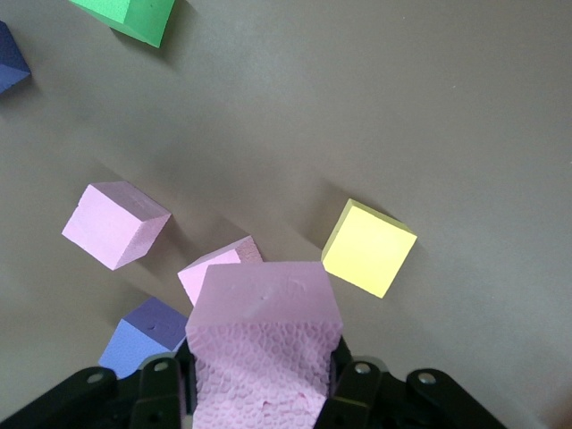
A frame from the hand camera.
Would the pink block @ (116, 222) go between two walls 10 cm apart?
yes
